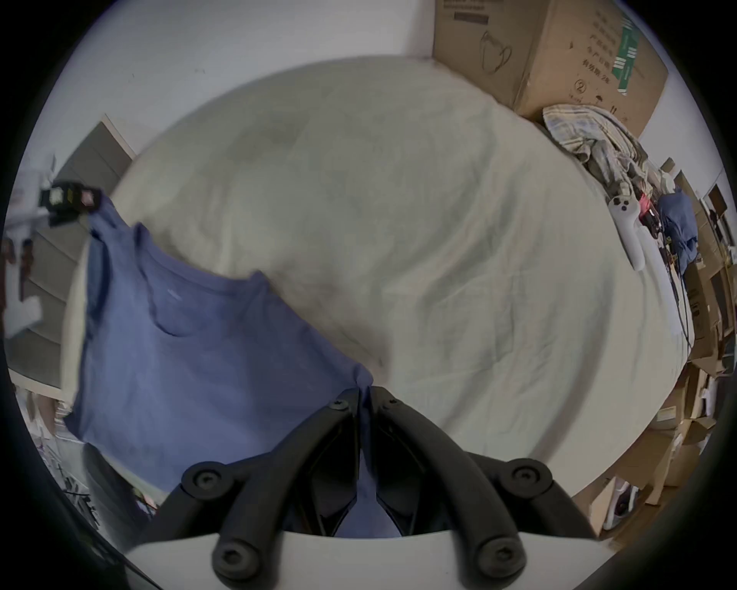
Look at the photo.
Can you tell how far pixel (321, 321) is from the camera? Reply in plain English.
Pixel (321, 321) has a depth from the camera of 158 mm.
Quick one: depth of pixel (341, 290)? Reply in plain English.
Seen from the camera, pixel (341, 290) lies at a depth of 164 mm.
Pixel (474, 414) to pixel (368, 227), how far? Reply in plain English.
Taking depth into account, pixel (474, 414) and pixel (368, 227) are 169 mm apart.
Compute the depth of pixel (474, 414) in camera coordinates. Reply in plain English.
The depth at pixel (474, 414) is 129 mm.
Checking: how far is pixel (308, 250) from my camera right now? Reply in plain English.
Pixel (308, 250) is at a depth of 177 mm.
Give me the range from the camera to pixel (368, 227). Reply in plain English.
Pixel (368, 227) has a depth from the camera of 181 mm.
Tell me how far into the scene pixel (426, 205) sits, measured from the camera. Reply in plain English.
Pixel (426, 205) sits 186 mm from the camera.
